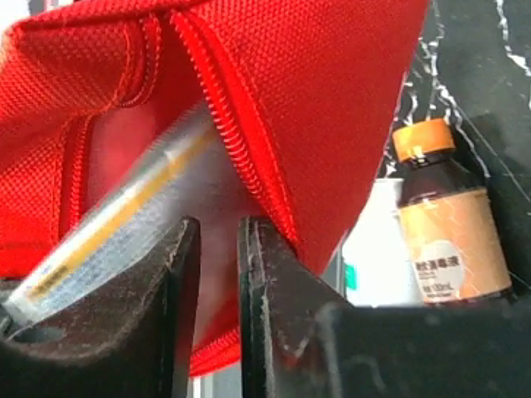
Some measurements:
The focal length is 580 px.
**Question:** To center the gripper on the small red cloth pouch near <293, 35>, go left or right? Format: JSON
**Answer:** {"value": "right"}

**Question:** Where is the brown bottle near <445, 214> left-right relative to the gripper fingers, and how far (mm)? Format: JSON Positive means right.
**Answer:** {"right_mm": 102}

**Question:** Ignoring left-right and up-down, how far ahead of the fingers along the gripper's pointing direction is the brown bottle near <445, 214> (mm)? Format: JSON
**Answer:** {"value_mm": 70}

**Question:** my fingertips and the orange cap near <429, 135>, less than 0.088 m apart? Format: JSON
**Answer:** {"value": false}

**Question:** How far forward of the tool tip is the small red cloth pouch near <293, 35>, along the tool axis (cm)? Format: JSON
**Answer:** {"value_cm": 1.8}

